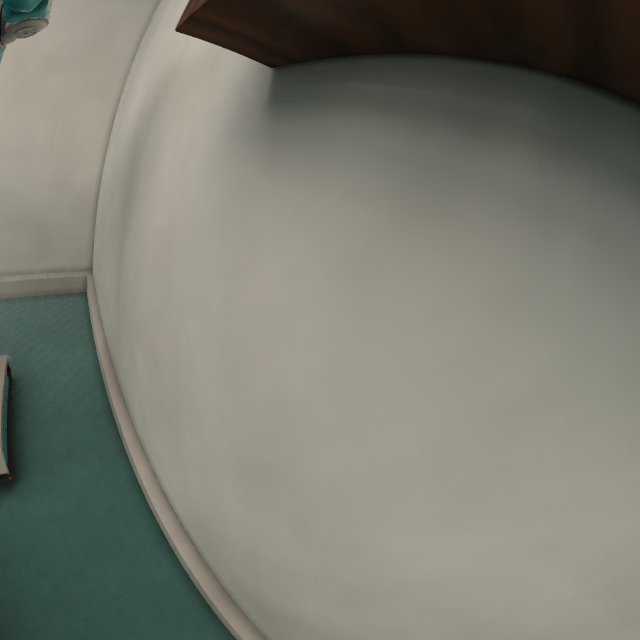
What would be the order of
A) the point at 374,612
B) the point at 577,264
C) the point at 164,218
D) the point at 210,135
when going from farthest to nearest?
the point at 164,218 > the point at 210,135 > the point at 374,612 > the point at 577,264

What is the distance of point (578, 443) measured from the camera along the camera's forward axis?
0.08m

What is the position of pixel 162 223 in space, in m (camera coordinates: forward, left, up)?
(0.367, 0.219, 0.134)

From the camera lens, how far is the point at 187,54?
1.094ft

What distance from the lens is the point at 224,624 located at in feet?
1.31

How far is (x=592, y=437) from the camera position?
79mm

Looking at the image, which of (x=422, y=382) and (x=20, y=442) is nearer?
(x=422, y=382)

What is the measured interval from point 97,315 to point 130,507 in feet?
2.78

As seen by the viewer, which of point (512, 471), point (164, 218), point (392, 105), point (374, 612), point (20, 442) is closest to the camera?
point (512, 471)

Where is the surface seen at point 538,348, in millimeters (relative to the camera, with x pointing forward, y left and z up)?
(96, -85, -11)

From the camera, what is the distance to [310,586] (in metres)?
0.21

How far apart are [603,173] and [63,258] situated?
6.253 feet

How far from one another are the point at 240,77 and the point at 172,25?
65.3 cm

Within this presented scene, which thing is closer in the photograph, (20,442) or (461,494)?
(461,494)

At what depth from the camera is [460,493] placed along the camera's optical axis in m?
0.12

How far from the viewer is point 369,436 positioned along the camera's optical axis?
0.515 ft

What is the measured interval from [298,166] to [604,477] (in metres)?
0.23

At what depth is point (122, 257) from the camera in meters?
0.60

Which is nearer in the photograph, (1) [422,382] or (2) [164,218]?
(1) [422,382]

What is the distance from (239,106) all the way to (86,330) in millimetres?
1341

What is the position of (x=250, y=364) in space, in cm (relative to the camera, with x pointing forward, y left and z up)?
(23.1, 5.4, -3.5)

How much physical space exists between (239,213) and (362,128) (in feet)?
0.41

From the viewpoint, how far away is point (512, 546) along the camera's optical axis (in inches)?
3.86
